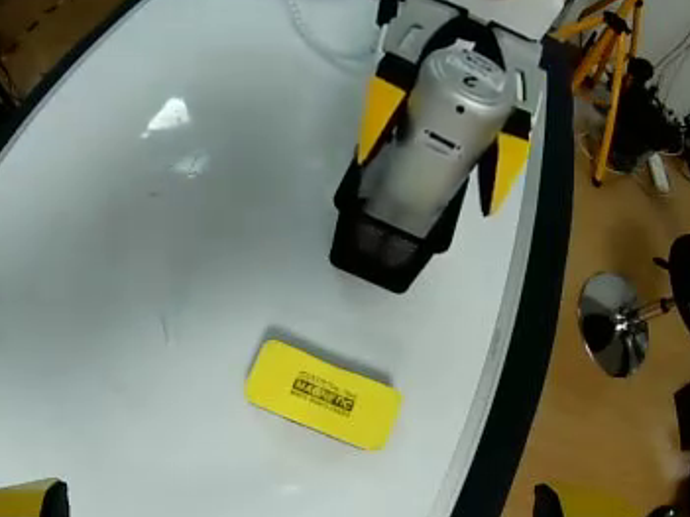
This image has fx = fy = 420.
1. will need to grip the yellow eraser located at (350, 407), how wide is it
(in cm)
4.8 cm wide.
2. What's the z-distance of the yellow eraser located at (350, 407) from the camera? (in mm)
The camera is 288 mm from the yellow eraser located at (350, 407).
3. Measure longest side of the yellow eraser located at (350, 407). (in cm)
Looks like 10.8 cm.
